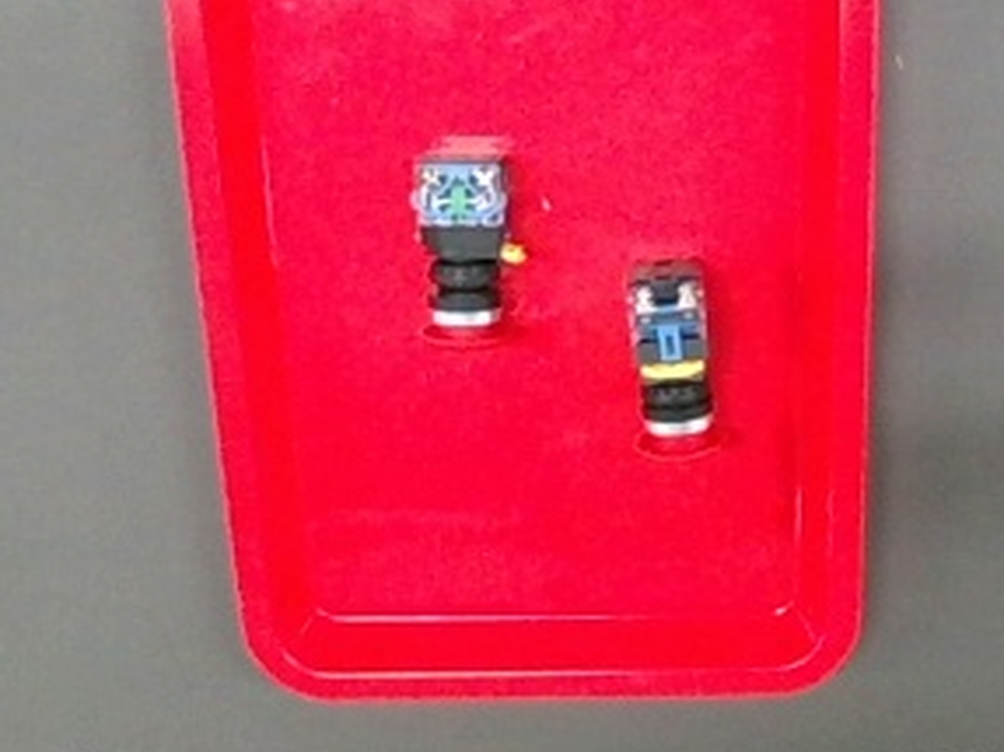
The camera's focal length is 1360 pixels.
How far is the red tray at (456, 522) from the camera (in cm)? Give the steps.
Actual size ≈ 26.8 cm
Edges: (201, 292), (869, 292)
Size in the image = 869 - 201 = 668 px
Depth = focal length * actual size / size in the image = 1360 * 26.8 / 668 = 54.6 cm
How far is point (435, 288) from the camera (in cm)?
53.2
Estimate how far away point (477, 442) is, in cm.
58.3
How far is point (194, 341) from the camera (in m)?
0.574
